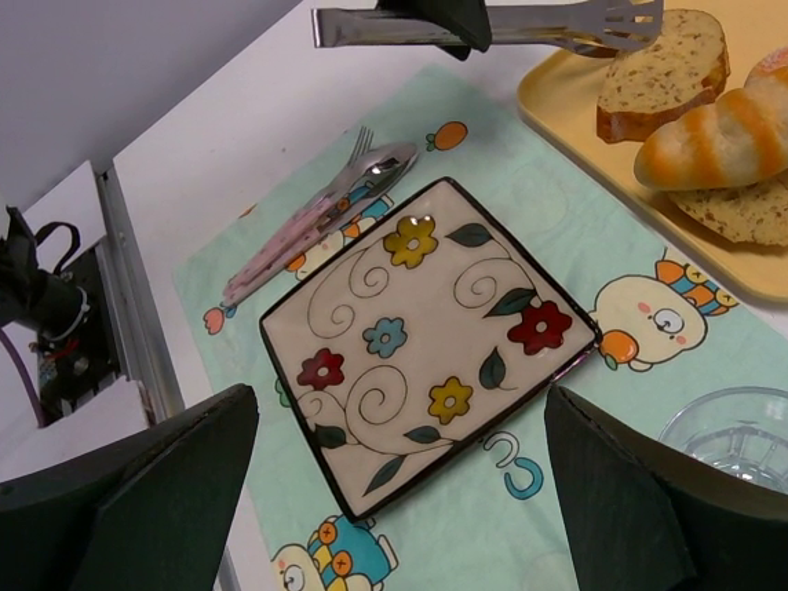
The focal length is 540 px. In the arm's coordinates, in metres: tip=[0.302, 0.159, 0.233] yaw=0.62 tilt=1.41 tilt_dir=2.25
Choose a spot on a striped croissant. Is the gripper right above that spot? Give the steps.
Striped croissant: pixel (740, 124)
Going straight down, the gripper lands at: (542, 530)
Gap right in the picture ≈ 0.153 m
Gap up in the picture ≈ 0.208 m
Picture right, in the arm's axes = (cos(yaw), sin(yaw)) = (cos(0.62), sin(0.62)) = (0.814, 0.581)
Picture up, in the arm's axes = (-sin(yaw), cos(yaw)) = (-0.581, 0.814)
Move = gap right × picture right + gap up × picture up = 0.153 × (0.814, 0.581) + 0.208 × (-0.581, 0.814) = (0.004, 0.258) m
Target = tip + move = (0.302, 0.159) + (0.004, 0.258) = (0.306, 0.417) m
Length of the move = √(0.004² + 0.258²) = 0.258 m
Lined up (within 0.02 m)? 0.258 ≥ 0.02, so no
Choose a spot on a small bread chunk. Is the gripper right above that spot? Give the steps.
Small bread chunk: pixel (740, 212)
Going straight down, the gripper lands at: (542, 530)
Gap right in the picture ≈ 0.151 m
Gap up in the picture ≈ 0.180 m
Picture right, in the arm's axes = (cos(yaw), sin(yaw)) = (cos(0.62), sin(0.62)) = (0.814, 0.581)
Picture up, in the arm's axes = (-sin(yaw), cos(yaw)) = (-0.581, 0.814)
Move = gap right × picture right + gap up × picture up = 0.151 × (0.814, 0.581) + 0.180 × (-0.581, 0.814) = (0.018, 0.234) m
Target = tip + move = (0.302, 0.159) + (0.018, 0.234) = (0.320, 0.393) m
Length of the move = √(0.018² + 0.234²) = 0.235 m
Lined up (within 0.02 m)? 0.235 ≥ 0.02, so no
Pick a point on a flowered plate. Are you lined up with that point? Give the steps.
Flowered plate: pixel (396, 288)
Going straight down, the gripper lands at: (542, 530)
Gap right in the picture ≈ -0.097 m
Gap up in the picture ≈ 0.193 m
Picture right, in the arm's axes = (cos(yaw), sin(yaw)) = (cos(0.62), sin(0.62)) = (0.814, 0.581)
Picture up, in the arm's axes = (-sin(yaw), cos(yaw)) = (-0.581, 0.814)
Move = gap right × picture right + gap up × picture up = -0.097 × (0.814, 0.581) + 0.193 × (-0.581, 0.814) = (-0.191, 0.101) m
Target = tip + move = (0.302, 0.159) + (-0.191, 0.101) = (0.111, 0.260) m
Length of the move = √((-0.191)² + 0.101²) = 0.216 m
Lined up (within 0.02 m)? 0.216 ≥ 0.02, so no
